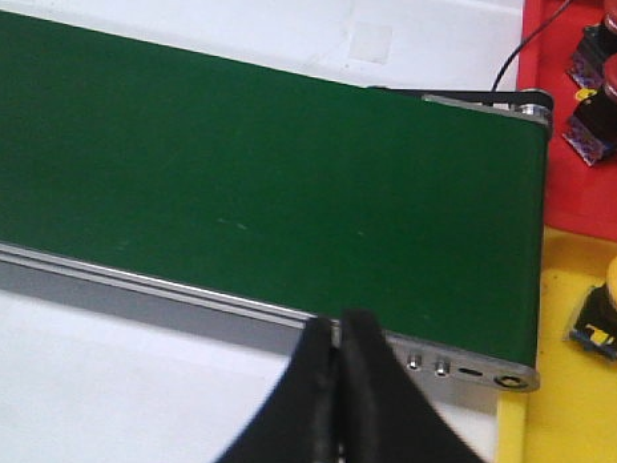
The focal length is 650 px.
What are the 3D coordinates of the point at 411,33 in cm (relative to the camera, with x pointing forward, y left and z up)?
(50.8, -8.2, 15.6)

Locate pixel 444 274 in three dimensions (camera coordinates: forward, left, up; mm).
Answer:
(336, -70, -22)

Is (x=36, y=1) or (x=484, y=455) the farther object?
(x=36, y=1)

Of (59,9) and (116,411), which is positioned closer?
(116,411)

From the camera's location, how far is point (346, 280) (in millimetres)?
333

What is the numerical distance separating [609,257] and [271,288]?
212 millimetres

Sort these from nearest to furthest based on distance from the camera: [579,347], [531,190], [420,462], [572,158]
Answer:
[420,462] < [531,190] < [579,347] < [572,158]

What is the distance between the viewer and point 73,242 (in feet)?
1.111

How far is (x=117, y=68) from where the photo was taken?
0.393 m

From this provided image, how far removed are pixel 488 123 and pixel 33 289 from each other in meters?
0.287

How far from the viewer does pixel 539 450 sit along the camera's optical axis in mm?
362

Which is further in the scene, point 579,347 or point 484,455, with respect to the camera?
point 579,347

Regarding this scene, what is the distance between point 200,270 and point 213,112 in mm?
100

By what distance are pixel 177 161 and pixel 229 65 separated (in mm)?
74

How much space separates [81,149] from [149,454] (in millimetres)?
167

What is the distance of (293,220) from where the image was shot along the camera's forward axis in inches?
13.73

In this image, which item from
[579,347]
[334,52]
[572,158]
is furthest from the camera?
[334,52]

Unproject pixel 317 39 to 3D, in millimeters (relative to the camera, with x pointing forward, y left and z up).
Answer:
(503, -7, 150)

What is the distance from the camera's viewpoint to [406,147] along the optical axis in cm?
37.2

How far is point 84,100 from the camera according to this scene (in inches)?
15.02

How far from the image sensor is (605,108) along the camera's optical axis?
41.1 cm

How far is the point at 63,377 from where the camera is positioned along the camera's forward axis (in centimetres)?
37.7

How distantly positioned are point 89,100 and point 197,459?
0.208m
